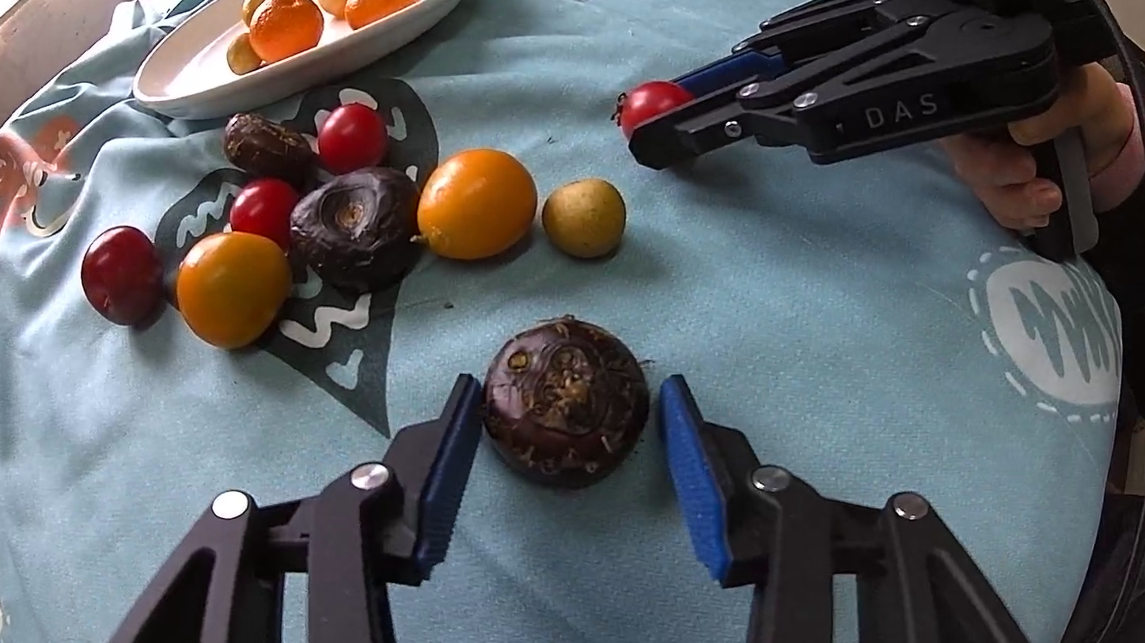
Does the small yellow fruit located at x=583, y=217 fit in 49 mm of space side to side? Yes.
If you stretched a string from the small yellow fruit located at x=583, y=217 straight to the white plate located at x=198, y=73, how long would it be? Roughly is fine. Roughly 305 mm.
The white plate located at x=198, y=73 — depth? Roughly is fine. Roughly 247 mm.
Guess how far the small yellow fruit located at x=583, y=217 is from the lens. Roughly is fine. Roughly 148 mm.
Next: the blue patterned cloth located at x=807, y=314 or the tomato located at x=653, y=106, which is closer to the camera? The blue patterned cloth.
